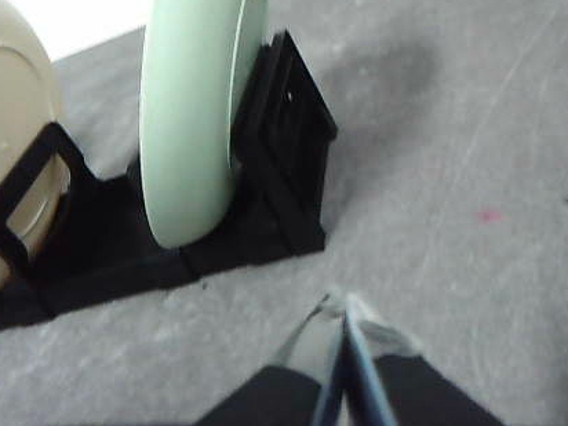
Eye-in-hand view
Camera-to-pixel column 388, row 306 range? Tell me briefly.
Roughly 284 mm from the viewpoint.

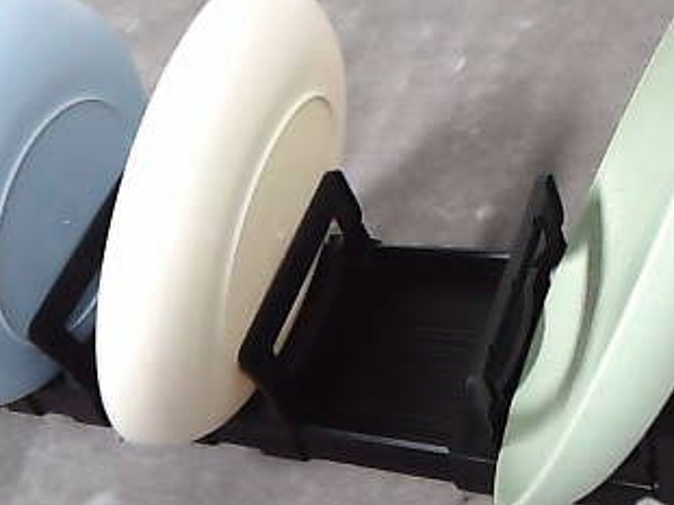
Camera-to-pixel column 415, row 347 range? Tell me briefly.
Roughly 458 mm from the viewpoint.

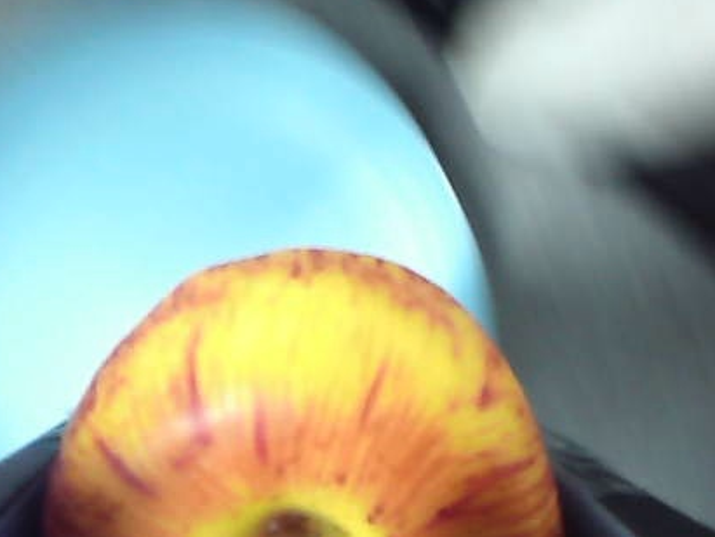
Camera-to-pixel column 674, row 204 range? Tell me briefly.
Roughly 261 mm from the viewpoint.

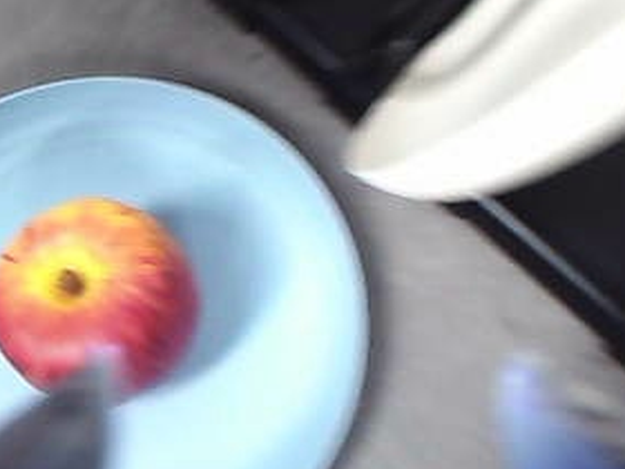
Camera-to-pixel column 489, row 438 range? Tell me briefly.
Roughly 395 mm from the viewpoint.

